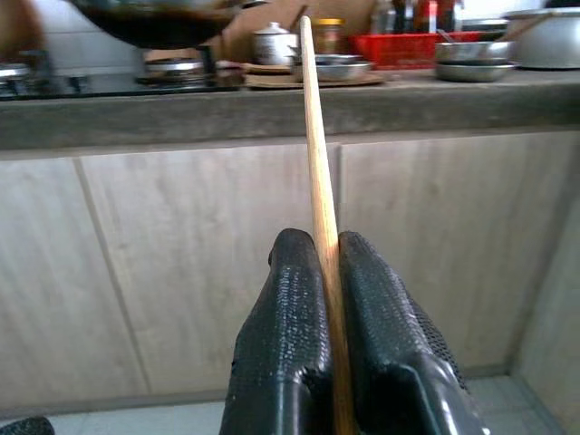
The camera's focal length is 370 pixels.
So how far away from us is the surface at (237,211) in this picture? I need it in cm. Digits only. 72.9
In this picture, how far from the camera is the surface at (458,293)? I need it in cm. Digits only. 86.8
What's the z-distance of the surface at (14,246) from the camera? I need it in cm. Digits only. 73.8
